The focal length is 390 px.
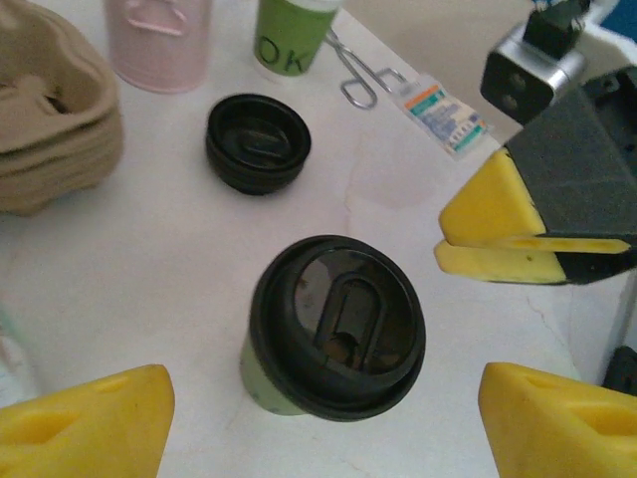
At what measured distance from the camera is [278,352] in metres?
0.17

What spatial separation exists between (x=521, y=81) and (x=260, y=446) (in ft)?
0.86

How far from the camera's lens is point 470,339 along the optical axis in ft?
1.14

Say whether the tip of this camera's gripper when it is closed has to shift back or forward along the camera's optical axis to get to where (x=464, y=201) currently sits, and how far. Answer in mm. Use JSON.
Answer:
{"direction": "forward", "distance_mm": 61}

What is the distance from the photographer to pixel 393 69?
0.53 m

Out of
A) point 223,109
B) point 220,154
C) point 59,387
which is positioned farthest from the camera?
point 223,109

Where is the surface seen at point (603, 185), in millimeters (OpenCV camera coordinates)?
(94, -17, 128)

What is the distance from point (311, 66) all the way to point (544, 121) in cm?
34.8

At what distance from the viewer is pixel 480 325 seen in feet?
1.18

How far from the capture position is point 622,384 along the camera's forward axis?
0.36 meters

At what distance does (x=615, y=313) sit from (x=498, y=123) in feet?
0.98

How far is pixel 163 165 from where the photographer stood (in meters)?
0.33

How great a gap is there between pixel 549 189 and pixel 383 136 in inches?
13.07

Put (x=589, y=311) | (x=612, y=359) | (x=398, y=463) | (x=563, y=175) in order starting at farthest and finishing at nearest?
(x=589, y=311), (x=612, y=359), (x=398, y=463), (x=563, y=175)

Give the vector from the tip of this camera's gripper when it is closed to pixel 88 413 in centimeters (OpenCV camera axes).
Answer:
(-4.2, -0.4, -2.5)

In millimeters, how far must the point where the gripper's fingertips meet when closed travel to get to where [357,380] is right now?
72

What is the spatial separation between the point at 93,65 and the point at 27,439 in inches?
9.68

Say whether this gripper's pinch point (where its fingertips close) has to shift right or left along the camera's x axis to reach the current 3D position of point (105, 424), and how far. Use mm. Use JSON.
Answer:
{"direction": "left", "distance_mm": 39}

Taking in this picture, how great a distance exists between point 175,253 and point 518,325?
0.32 m

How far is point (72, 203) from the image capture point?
0.951 feet

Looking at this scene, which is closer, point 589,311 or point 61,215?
point 61,215

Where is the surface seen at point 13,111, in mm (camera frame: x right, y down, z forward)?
(-202, -84, 256)

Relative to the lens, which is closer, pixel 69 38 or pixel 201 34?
pixel 69 38

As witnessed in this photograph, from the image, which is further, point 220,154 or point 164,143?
point 164,143

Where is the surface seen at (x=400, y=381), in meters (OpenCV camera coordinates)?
(0.037, 0.066, 0.179)

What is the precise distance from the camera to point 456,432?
30.0 cm

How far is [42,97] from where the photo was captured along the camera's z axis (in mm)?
264
